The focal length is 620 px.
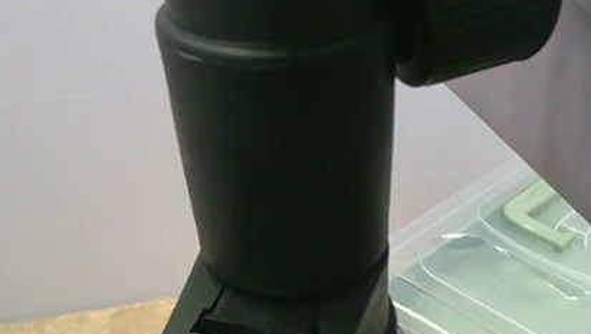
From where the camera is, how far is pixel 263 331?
3.50 inches

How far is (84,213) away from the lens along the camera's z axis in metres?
0.629

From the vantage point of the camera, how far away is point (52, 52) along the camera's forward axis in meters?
0.557

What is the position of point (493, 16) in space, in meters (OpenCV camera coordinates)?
(0.027, -0.020, 0.085)

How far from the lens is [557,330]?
0.350 m

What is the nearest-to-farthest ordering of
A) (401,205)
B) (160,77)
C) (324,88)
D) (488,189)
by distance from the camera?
(324,88), (488,189), (160,77), (401,205)

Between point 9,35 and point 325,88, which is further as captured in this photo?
point 9,35

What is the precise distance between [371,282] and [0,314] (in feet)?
2.155

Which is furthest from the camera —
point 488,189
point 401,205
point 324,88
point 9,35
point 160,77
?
point 401,205

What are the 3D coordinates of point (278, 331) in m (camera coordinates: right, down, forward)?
(-0.002, 0.024, 0.088)

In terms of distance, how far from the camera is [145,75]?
1.916 feet

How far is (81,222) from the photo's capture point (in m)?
0.632

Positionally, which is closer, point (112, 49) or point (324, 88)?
point (324, 88)

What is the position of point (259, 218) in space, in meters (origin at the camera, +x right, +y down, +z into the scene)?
(-0.005, 0.007, 0.088)

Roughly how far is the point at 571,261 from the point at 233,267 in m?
0.377

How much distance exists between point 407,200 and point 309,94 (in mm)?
649

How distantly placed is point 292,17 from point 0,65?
1.772 feet

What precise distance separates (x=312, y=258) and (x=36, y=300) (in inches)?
25.26

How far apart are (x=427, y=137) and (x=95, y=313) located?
405 millimetres

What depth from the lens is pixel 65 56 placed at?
1.840ft

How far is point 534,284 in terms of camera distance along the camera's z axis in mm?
389

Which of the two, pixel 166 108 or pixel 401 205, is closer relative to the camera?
pixel 166 108

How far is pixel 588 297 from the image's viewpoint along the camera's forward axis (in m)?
0.376
